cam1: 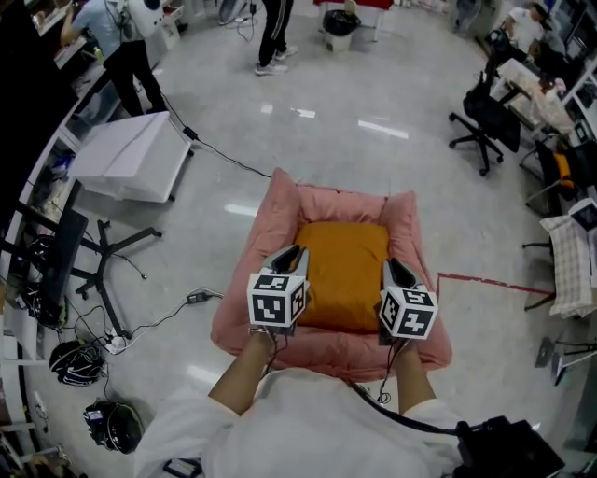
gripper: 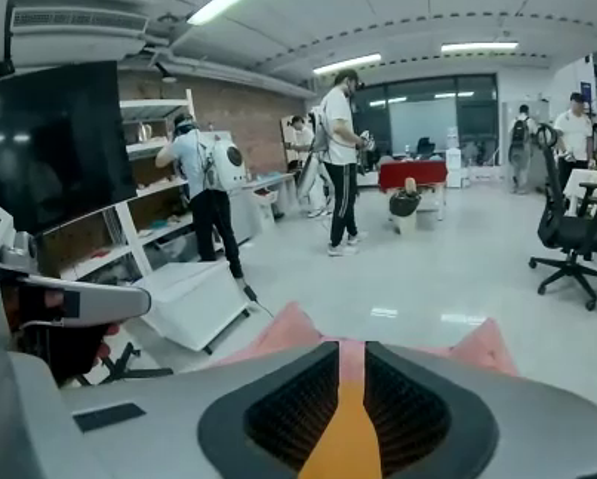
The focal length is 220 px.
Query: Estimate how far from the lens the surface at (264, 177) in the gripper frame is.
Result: 3.96 m.
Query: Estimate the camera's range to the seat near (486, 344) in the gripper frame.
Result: 0.33 m.
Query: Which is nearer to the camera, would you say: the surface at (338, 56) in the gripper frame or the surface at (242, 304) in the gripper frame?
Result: The surface at (242, 304) in the gripper frame.
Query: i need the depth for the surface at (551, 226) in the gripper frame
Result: 0.85 m.
